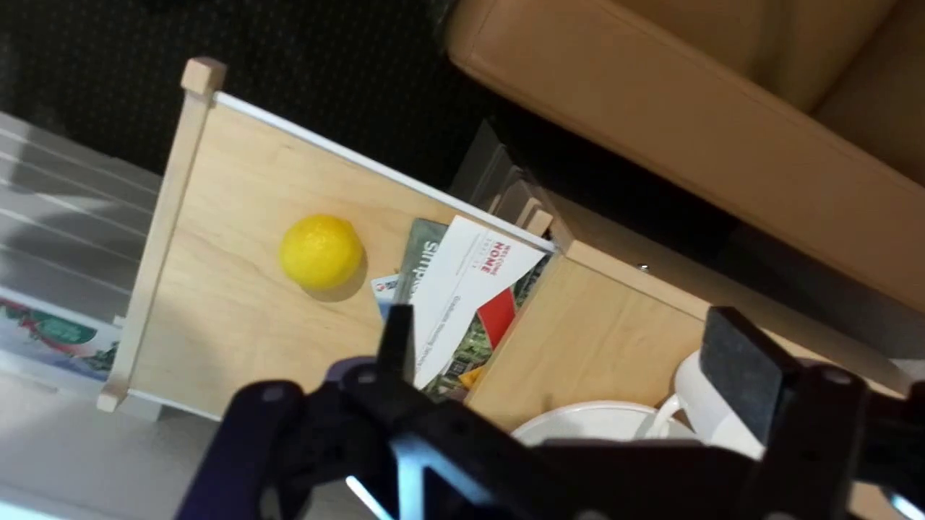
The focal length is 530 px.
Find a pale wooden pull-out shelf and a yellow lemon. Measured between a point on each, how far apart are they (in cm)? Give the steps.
Pale wooden pull-out shelf: pixel (232, 237), depth: about 51.0 cm
Yellow lemon: pixel (322, 253), depth: about 46.0 cm
Difference in the image plane: about 10.2 cm
Depth difference = 51.0 - 46.0 = 5.0 cm
Straight-line distance = sqrt(difference in the image plane^2 + depth difference^2) = sqrt(10.2^2 + 5.0^2) = 11.4 cm
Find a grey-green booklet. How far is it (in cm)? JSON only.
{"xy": [424, 245], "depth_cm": 51.6}
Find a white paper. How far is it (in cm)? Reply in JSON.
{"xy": [455, 289], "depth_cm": 53.6}
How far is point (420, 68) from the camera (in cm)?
114.6
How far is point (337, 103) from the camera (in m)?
1.168
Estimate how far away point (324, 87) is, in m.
1.152
